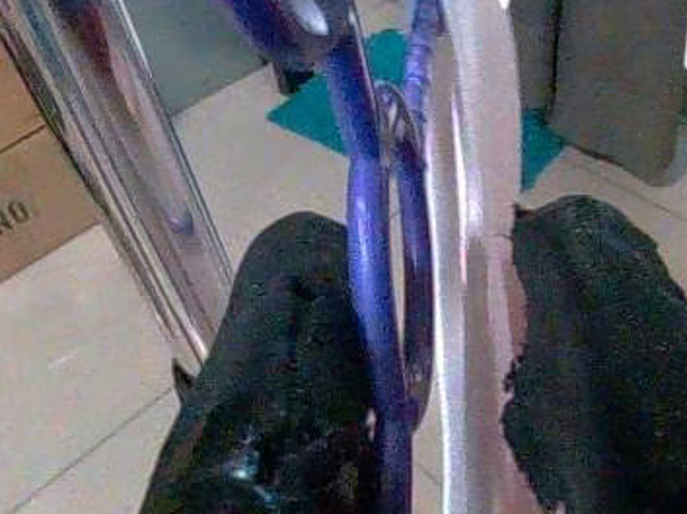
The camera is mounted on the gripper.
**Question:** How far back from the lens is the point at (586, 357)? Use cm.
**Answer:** 6.8

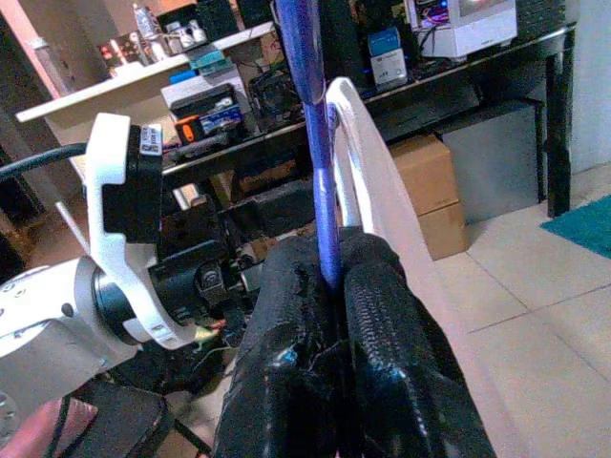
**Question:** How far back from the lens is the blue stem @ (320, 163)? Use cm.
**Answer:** 8.1

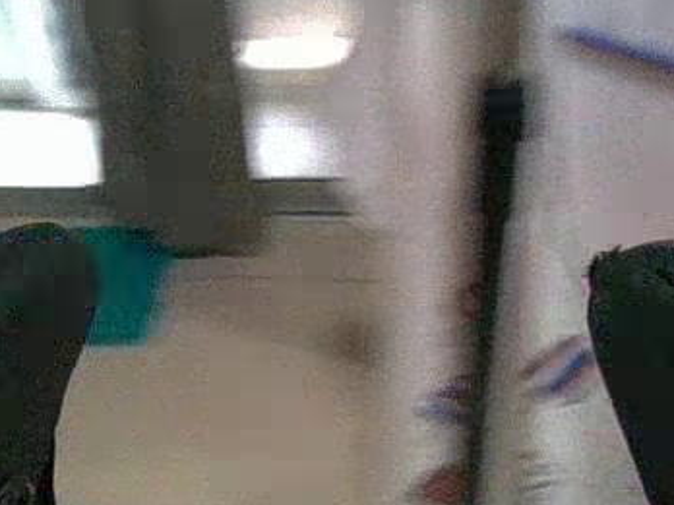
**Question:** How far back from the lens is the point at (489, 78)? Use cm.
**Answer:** 36.9

